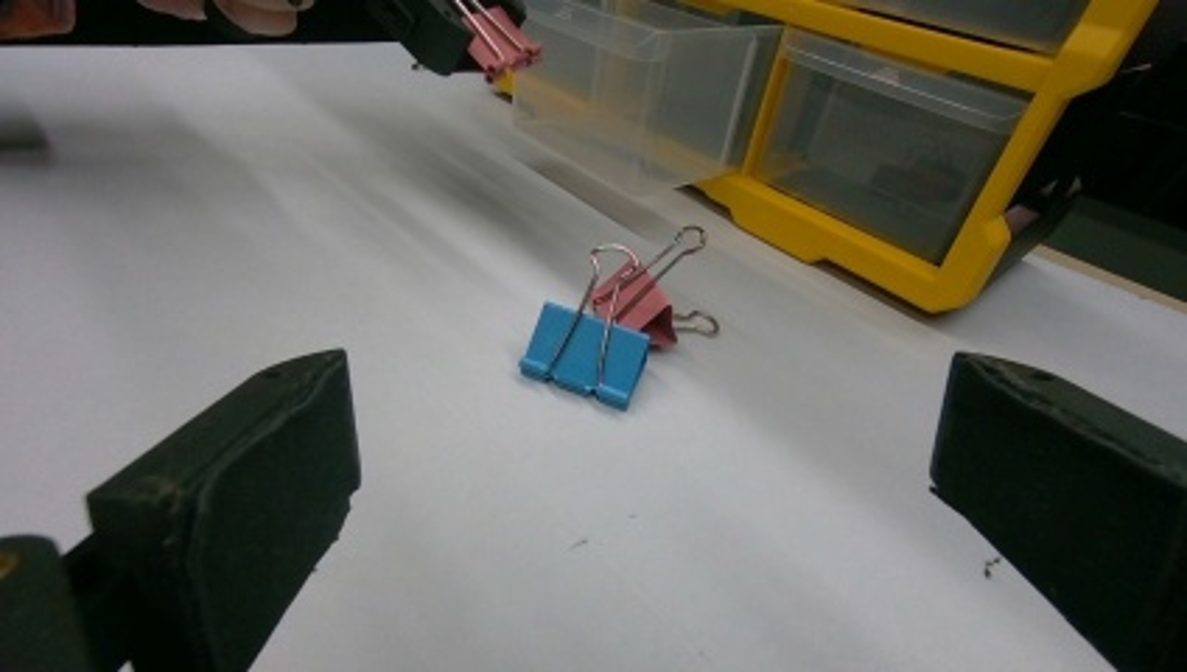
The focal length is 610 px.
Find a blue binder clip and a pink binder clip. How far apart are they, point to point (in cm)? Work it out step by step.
Blue binder clip: pixel (586, 354), depth ≈ 21.9 cm
Pink binder clip: pixel (645, 315), depth ≈ 23.5 cm
Gap across the image ≈ 2.7 cm
Depth gap = 23.5 - 21.9 = 1.6 cm
Total distance = √(gap across the image² + depth gap²) = √(2.7² + 1.6²) = 3.1 cm
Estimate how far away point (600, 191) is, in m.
0.37
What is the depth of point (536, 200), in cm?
34.7
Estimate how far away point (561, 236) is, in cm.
31.6
